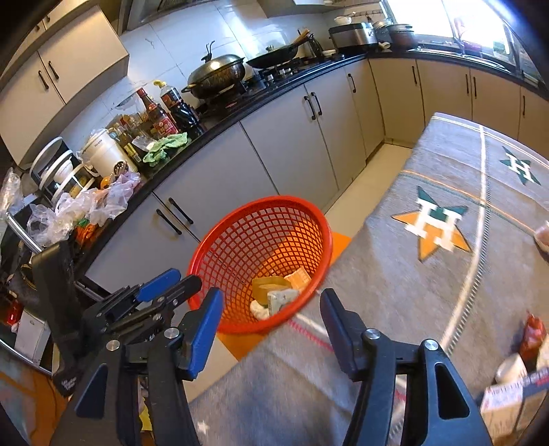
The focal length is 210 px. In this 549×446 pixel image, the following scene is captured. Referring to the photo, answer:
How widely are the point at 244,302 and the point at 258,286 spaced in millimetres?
41

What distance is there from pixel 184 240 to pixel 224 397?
25.44 inches

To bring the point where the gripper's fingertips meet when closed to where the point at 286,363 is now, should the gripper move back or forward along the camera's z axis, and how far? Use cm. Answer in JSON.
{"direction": "forward", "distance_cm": 3.7}

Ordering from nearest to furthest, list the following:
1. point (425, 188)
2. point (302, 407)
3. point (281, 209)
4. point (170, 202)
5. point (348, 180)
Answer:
point (302, 407) < point (425, 188) < point (281, 209) < point (170, 202) < point (348, 180)

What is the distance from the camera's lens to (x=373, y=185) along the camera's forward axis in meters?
1.230

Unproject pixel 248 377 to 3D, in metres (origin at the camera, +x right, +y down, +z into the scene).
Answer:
(-0.021, 0.135, 0.169)

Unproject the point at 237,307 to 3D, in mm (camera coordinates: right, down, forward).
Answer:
(-56, 121, 345)

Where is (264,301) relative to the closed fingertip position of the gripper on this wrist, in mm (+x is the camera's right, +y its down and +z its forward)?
(-13, 75, 228)

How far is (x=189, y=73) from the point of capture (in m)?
0.865

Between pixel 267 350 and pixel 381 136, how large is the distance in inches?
68.17

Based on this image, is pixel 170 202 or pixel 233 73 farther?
pixel 233 73

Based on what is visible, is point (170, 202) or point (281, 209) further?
point (170, 202)

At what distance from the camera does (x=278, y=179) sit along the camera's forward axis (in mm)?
906

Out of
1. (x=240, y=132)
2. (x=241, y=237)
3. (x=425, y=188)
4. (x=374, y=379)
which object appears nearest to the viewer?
(x=374, y=379)

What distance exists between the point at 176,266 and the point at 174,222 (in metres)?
0.175

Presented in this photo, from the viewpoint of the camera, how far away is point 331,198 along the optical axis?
3.994 feet

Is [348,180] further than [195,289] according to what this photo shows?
Yes

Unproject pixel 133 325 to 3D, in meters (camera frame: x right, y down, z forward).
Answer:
(-0.108, 0.069, 0.129)

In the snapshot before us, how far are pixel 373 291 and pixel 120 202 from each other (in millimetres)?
663

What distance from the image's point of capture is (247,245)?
36.9 centimetres

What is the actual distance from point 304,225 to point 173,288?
0.208 meters

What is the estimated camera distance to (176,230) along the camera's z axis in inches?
26.99

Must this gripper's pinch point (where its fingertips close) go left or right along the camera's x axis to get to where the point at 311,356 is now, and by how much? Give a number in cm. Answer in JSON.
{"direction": "right", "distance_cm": 3.5}

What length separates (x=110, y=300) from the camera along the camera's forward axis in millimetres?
172

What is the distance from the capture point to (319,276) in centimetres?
20.1

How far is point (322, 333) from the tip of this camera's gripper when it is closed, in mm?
80

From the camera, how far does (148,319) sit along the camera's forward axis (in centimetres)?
13.7
